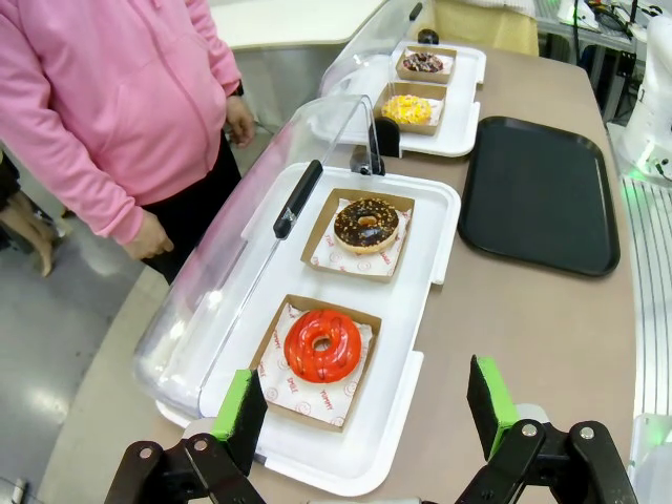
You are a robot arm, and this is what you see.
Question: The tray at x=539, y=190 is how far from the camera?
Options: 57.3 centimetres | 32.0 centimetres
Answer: 57.3 centimetres

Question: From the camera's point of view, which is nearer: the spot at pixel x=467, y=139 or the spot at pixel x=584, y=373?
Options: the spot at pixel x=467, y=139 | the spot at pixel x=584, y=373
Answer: the spot at pixel x=584, y=373

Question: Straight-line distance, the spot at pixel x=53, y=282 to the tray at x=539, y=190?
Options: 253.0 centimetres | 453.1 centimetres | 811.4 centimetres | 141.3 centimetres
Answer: 253.0 centimetres

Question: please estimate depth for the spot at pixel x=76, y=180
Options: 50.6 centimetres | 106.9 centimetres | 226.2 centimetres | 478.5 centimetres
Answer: 50.6 centimetres

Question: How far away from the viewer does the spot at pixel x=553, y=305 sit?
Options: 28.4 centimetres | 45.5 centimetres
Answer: 45.5 centimetres

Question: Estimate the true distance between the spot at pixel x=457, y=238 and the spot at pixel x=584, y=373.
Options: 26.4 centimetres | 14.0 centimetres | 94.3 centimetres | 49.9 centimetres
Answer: 26.4 centimetres

